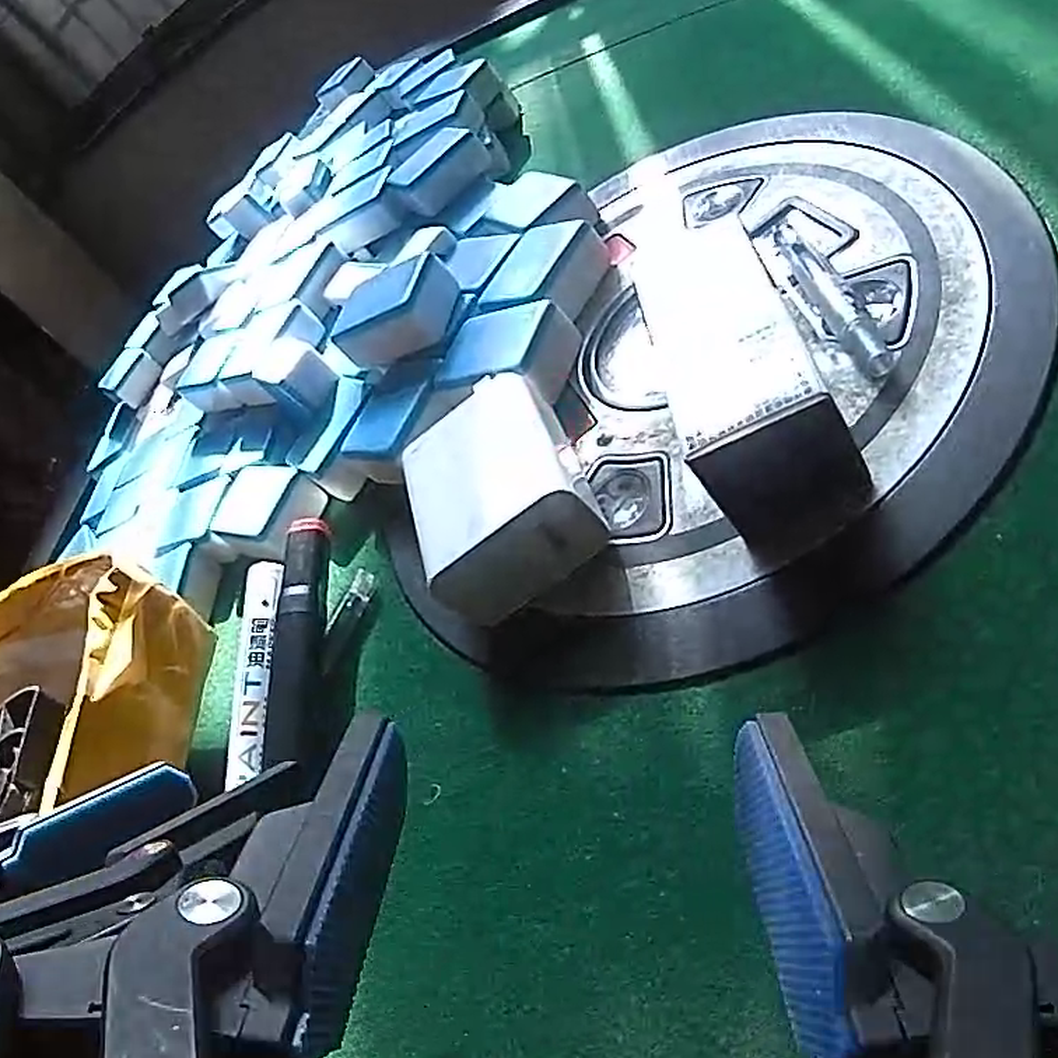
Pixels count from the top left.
The white rectangular charger block @ (510, 518) is roughly 1.8 in across.
The scene depth at the white rectangular charger block @ (510, 518) is 8.3 in.
